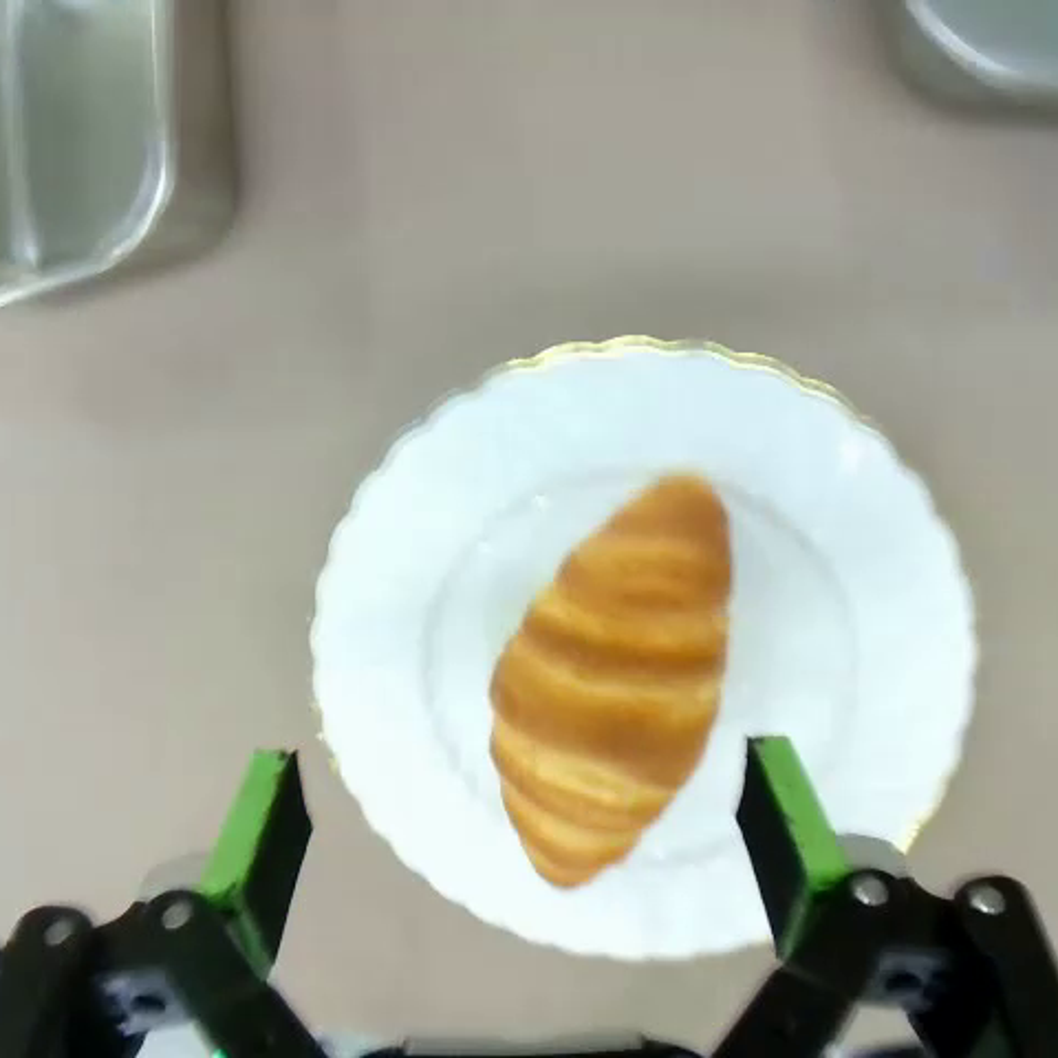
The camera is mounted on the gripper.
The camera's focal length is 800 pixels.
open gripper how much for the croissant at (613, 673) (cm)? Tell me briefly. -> The real-world width of the croissant at (613, 673) is close to 6.6 cm.
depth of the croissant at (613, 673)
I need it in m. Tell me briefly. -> The croissant at (613, 673) appears at a camera distance of 0.217 m.
